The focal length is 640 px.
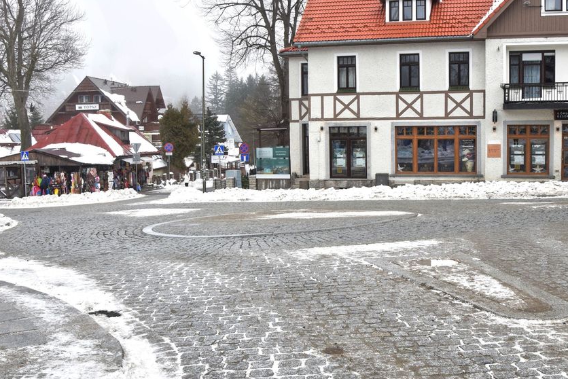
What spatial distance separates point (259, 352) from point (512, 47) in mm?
26113

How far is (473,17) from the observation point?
1175 inches

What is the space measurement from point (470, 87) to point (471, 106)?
0.86m

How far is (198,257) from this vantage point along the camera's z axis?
11669mm

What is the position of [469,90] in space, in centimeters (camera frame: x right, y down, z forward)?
(870, -464, 2940)

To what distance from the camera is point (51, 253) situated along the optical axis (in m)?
13.1

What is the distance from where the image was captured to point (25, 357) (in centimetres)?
592

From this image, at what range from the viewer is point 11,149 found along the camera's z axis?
2089 inches

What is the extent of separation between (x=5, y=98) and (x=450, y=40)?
43928 mm

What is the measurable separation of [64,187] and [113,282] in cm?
3225

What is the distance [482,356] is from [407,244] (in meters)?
6.64

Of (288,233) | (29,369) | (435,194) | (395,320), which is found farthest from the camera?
(435,194)

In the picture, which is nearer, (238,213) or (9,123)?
(238,213)

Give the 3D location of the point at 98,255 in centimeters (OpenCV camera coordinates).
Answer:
(-353, 126, 1260)

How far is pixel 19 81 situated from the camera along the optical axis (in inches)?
1644

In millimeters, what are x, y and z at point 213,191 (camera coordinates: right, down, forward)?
(-3585, 125, 33008)

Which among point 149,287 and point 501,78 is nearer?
point 149,287

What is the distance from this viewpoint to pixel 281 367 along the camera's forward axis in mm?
5487

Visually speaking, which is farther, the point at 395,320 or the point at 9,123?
the point at 9,123

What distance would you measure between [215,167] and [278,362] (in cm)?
6708

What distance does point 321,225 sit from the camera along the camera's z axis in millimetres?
15726

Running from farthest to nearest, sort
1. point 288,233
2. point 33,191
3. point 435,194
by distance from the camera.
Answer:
1. point 33,191
2. point 435,194
3. point 288,233

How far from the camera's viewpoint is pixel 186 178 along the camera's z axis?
64098mm
